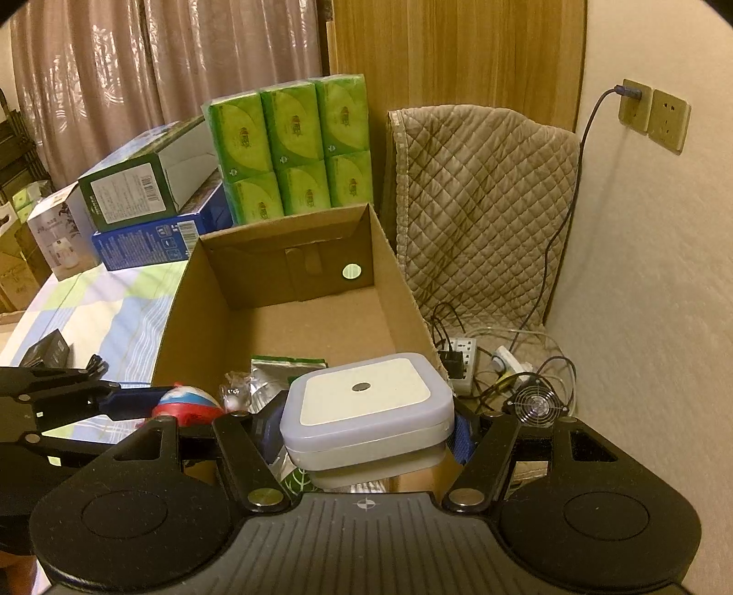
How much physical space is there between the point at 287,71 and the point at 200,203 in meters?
1.001

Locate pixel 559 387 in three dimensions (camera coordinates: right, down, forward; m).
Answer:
(0.440, 0.159, 0.681)

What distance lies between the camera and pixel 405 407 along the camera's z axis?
0.103 metres

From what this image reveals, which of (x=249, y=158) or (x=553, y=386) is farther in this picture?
(x=553, y=386)

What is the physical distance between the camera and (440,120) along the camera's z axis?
0.539m

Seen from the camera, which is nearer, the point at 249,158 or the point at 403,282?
the point at 403,282

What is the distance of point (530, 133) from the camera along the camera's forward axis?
541 mm

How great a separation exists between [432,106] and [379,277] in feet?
1.287

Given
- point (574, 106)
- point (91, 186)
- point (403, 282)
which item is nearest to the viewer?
point (403, 282)

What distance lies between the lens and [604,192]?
526 millimetres

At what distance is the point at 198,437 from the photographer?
0.081 meters

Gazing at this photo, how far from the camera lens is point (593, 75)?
0.439 meters

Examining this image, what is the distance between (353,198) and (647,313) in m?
0.564

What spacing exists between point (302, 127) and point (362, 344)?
34.2cm

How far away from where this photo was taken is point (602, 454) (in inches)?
2.56

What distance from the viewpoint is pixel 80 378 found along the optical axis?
0.150 m

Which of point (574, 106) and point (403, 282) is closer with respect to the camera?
point (403, 282)

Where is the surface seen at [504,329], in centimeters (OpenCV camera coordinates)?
(34.5, 2.9, 80.5)

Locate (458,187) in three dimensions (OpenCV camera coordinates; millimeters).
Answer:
(179, -249, 610)

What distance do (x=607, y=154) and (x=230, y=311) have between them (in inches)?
28.47

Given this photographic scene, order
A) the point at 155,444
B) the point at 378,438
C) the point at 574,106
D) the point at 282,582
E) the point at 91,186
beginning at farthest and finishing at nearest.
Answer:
the point at 574,106 > the point at 91,186 > the point at 378,438 > the point at 155,444 > the point at 282,582

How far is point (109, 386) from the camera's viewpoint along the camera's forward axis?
0.155m

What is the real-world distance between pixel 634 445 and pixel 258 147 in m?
0.833
